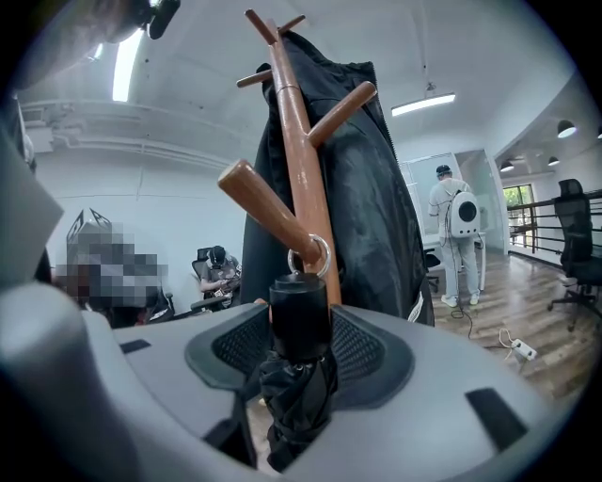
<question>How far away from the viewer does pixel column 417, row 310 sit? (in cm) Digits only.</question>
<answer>11.3</answer>
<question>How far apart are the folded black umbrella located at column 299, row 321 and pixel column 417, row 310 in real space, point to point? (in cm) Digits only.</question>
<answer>12.5</answer>
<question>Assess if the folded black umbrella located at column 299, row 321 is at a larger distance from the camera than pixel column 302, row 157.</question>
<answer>No.</answer>
